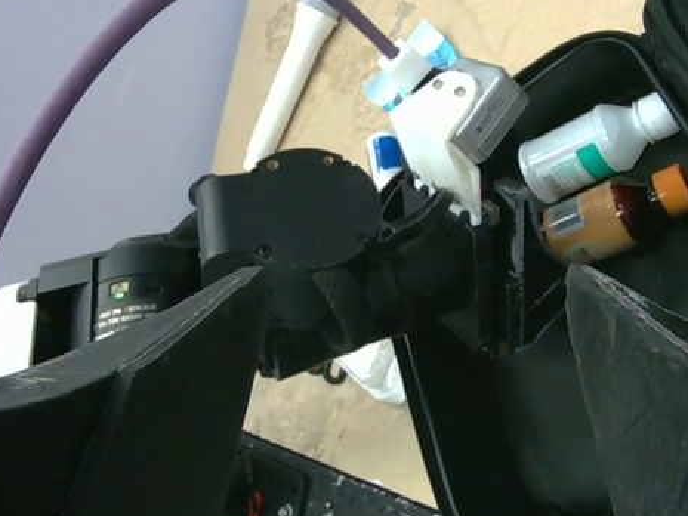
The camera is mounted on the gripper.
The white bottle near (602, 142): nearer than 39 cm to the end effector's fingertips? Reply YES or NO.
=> YES
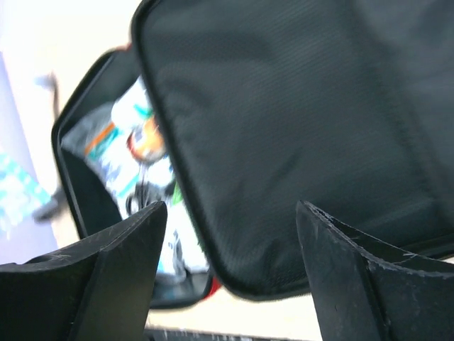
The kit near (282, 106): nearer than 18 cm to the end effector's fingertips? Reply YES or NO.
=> YES
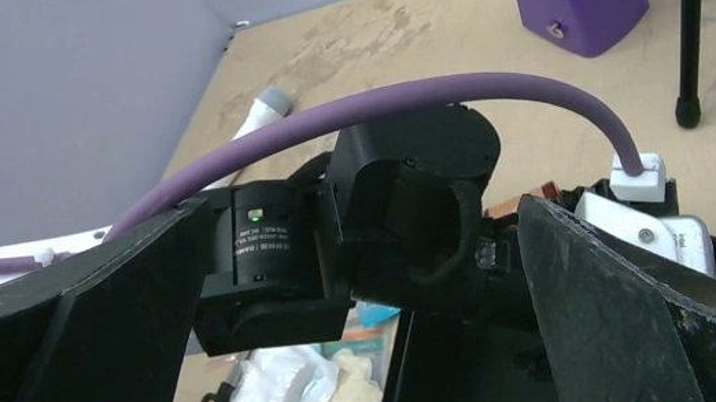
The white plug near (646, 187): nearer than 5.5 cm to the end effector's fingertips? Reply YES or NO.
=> NO
